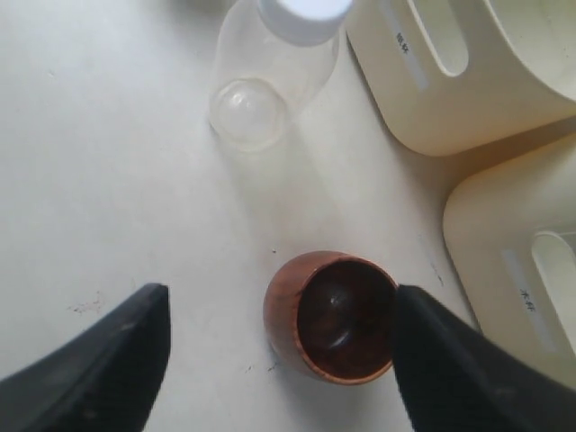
Question: From the camera's point of view, is the surface at x=405, y=32 or the surface at x=425, y=415 farther away?
Answer: surface at x=405, y=32

Question: the surface at x=114, y=351 or the surface at x=561, y=158 nearer to camera
Answer: surface at x=114, y=351

Question: I'd like the distance from the camera to the surface at x=492, y=123. Measure in m.
Answer: 0.265

Question: Looking at this photo, is the surface at x=151, y=73 or the surface at x=49, y=335 farther from where the picture was taken?
Answer: surface at x=151, y=73

